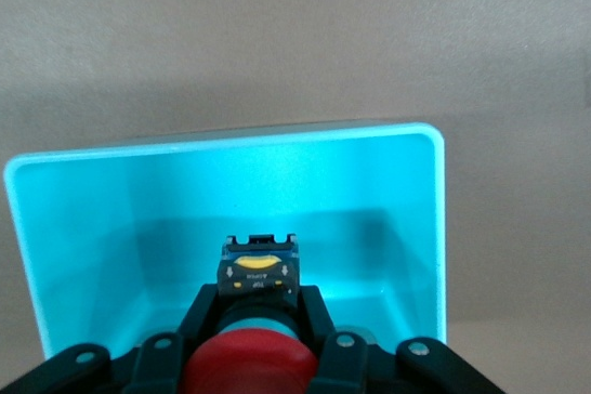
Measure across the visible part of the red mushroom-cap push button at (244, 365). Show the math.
Actual size ≈ 3.2 cm
Endpoints: (186, 365), (316, 365)
Size in the image = 316 - 186 = 130 px
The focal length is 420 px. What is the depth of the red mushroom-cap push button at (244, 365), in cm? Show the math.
Distance = focal length * actual size / size in the image = 420 * 3.2 / 130 = 10.3 cm
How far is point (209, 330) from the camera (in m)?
0.13
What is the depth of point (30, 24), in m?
0.20
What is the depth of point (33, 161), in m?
0.14
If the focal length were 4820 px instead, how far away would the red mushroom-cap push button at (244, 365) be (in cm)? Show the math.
Distance = focal length * actual size / size in the image = 4820 * 3.2 / 130 = 118.6 cm
